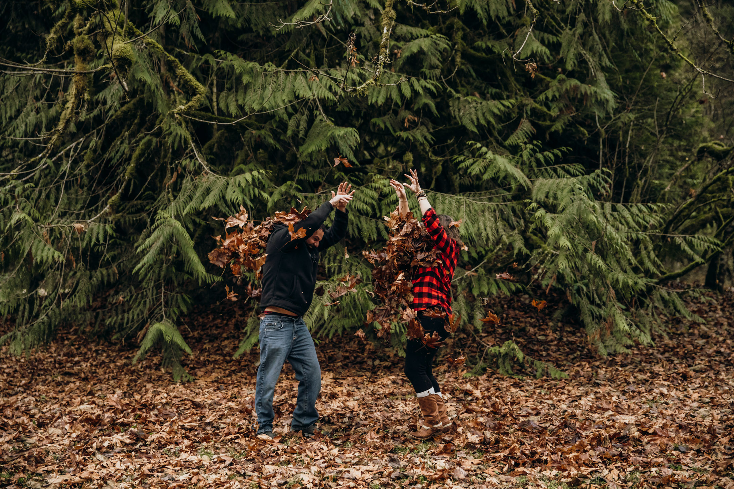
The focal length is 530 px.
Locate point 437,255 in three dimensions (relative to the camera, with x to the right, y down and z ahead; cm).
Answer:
(60, 9, 452)

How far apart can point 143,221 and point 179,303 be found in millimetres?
1642

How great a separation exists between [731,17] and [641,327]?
1053 centimetres

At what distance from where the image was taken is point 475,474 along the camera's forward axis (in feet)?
13.0

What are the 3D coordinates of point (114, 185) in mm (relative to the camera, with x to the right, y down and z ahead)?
(-3925, -917, 8305)

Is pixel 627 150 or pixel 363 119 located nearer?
pixel 363 119

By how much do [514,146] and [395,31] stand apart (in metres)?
2.53

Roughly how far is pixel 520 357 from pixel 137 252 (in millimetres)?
5342

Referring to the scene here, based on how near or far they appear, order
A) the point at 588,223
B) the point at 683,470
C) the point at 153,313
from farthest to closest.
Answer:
the point at 153,313 → the point at 588,223 → the point at 683,470

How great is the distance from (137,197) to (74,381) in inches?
115

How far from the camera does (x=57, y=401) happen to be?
670 centimetres

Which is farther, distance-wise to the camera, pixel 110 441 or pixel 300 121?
pixel 300 121

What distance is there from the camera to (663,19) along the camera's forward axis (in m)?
8.75

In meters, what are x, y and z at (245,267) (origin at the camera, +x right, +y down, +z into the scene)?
(-1.26, 0.24, 5.54)

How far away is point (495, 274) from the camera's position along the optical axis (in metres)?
7.80

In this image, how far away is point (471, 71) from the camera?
8.86 metres

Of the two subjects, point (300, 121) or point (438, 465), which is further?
point (300, 121)

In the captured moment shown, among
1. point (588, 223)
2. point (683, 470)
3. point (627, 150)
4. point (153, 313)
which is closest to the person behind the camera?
point (683, 470)

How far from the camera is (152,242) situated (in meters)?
6.87

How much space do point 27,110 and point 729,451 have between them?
10337 mm

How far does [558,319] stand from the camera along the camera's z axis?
9.50m

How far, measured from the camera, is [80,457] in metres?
4.37

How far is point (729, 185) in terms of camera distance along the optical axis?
384 inches
